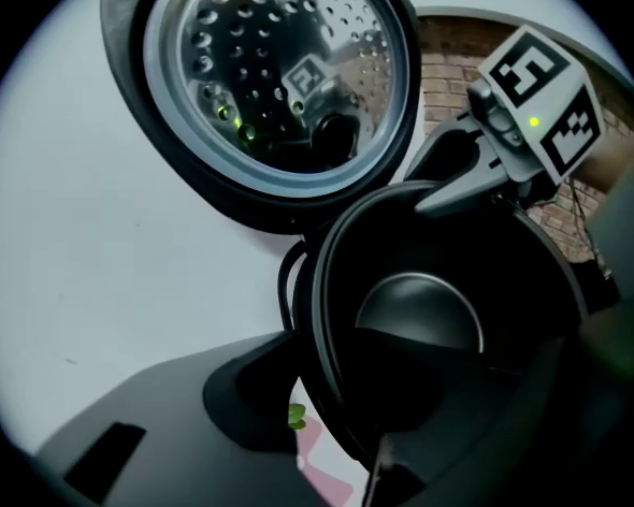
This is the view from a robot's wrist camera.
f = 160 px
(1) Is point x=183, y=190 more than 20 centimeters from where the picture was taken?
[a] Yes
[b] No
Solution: [b] No
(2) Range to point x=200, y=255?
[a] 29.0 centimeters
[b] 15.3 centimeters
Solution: [b] 15.3 centimeters
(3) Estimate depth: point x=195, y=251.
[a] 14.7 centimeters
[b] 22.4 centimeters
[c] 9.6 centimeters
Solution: [a] 14.7 centimeters
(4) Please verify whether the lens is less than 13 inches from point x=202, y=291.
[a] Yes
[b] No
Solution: [a] Yes
